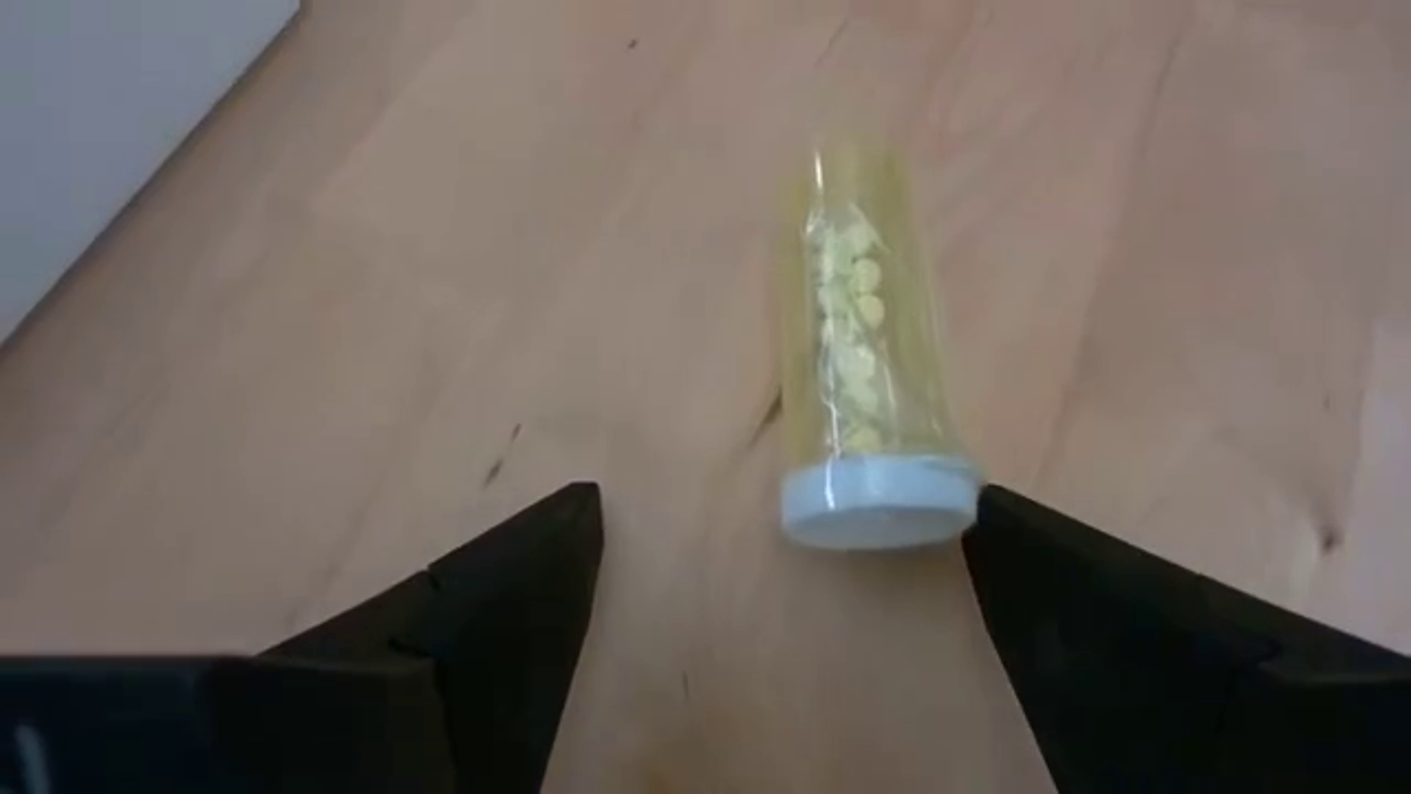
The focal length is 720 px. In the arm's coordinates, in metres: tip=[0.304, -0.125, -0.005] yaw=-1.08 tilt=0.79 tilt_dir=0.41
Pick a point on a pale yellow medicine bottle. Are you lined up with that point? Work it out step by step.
Pale yellow medicine bottle: pixel (876, 362)
Where the gripper would land if lowered straight down: (777, 528)
Error right in the image ~ 0.014 m
Error up in the image ~ 0.023 m
Image right, in the arm's axes = (cos(yaw), sin(yaw)) = (cos(-1.08), sin(-1.08)) = (0.471, -0.882)
Image up, in the arm's axes = (-sin(yaw), cos(yaw)) = (0.882, 0.471)
Move = error right * image right + error up * image up = 0.014 * (0.471, -0.882) + 0.023 * (0.882, 0.471) = (0.027, -0.002) m
Target = tip + move = (0.304, -0.125) + (0.027, -0.002) = (0.331, -0.127) m
Distance to move = sqrt(0.027**2 + (-0.002)**2) = 0.027 m
Lined up (within 0.02 m)? 0.027 >= 0.02, so no
